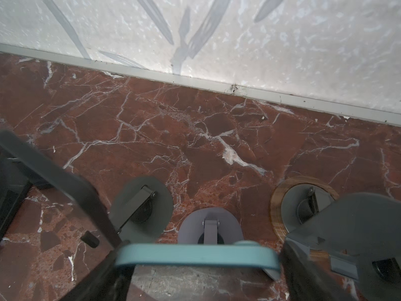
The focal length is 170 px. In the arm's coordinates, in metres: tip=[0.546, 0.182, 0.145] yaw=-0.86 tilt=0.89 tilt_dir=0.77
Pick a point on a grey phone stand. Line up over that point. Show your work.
Grey phone stand: at (210, 226)
Going straight down, the gripper lands at: (203, 248)
Error right in the image ≈ -0.001 m
Error up in the image ≈ 0.014 m
Image right, in the arm's axes = (cos(yaw), sin(yaw)) = (cos(-0.86), sin(-0.86)) = (0.652, -0.758)
Image up, in the arm's axes = (-sin(yaw), cos(yaw)) = (0.758, 0.652)
Move = error right · image right + error up · image up = -0.001 · (0.652, -0.758) + 0.014 · (0.758, 0.652) = (0.010, 0.010) m
Goal = tip + move = (0.546, 0.182) + (0.010, 0.010) = (0.556, 0.192) m
Length of the move = √(0.010² + 0.010²) = 0.014 m
Lined up before moving (within 0.02 m)? 0.014 < 0.02, so yes
